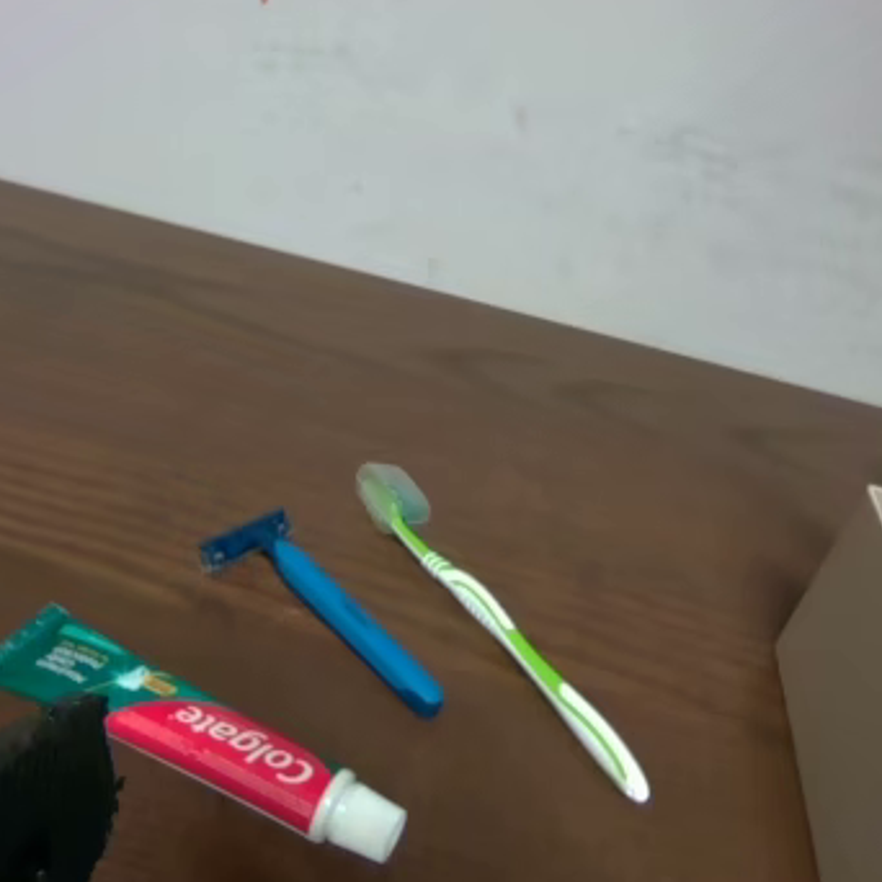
Cropping away the half of the image without the toothpaste tube, which half would be kept, right or left?
left
If only the left half of the picture were blacked out, would the toothpaste tube be mostly blacked out too?
yes
